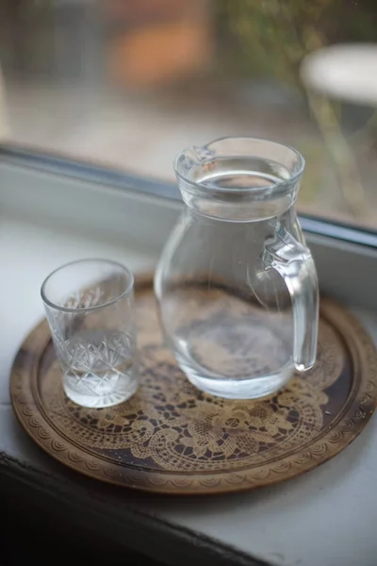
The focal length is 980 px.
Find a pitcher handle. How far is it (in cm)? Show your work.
Pixel: (299, 293)
Opposite edges: (284, 229), (312, 365)
Span in pixels = sqrt((312 - 284)^2 + (365 - 229)^2) = 139 px
Actual span ≈ 11.0 cm
Distance from the camera = focal length * actual span / span in pixels = 980 * 11.0 / 139 = 77.6 cm
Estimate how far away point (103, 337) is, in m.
0.878
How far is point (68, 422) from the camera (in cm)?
82.6
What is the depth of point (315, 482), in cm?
77.5
